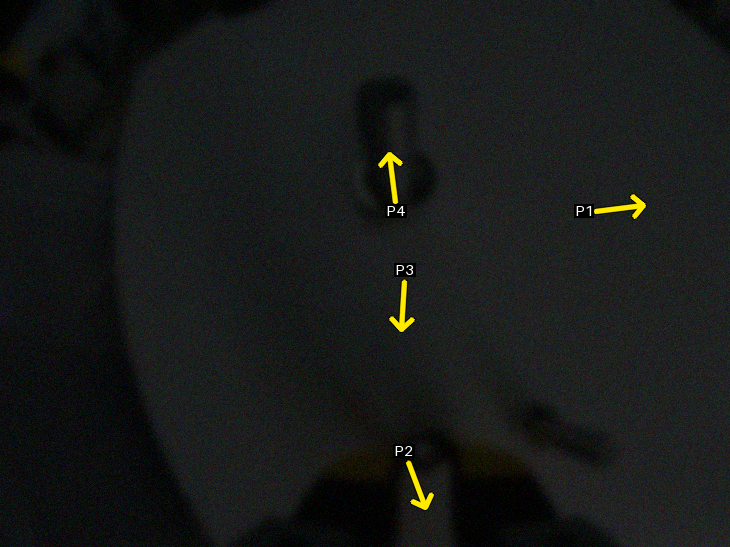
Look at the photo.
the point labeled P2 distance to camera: 109 millimetres.
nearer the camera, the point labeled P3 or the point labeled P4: The point labeled P4.
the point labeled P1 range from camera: 137 millimetres.
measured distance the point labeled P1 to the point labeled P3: 169 millimetres.
